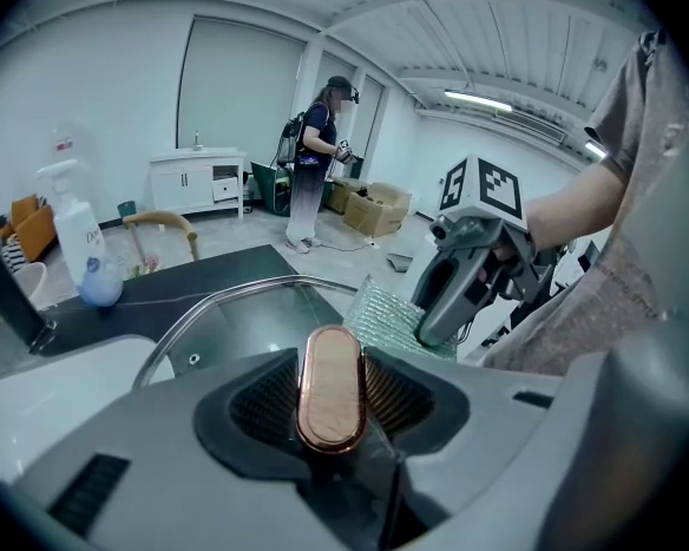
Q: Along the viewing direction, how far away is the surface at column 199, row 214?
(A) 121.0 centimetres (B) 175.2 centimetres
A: (B) 175.2 centimetres
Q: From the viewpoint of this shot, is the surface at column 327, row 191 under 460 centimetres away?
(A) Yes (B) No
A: (A) Yes
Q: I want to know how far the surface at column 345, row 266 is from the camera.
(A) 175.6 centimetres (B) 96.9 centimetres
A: (A) 175.6 centimetres
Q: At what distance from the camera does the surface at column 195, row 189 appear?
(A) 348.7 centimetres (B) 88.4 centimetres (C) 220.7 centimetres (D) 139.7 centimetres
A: (D) 139.7 centimetres
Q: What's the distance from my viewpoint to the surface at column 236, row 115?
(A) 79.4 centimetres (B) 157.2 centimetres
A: (B) 157.2 centimetres
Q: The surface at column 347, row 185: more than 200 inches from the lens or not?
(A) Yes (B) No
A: (B) No
